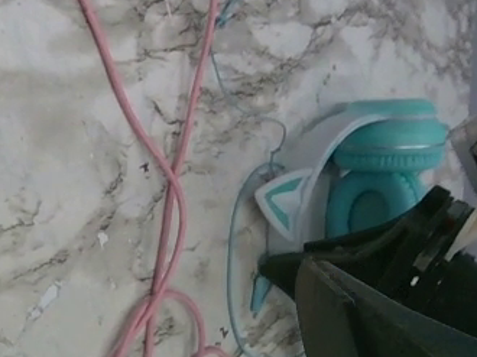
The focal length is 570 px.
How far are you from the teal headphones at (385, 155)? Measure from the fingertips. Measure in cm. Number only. 32.2
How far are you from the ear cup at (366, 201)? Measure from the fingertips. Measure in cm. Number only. 34.8
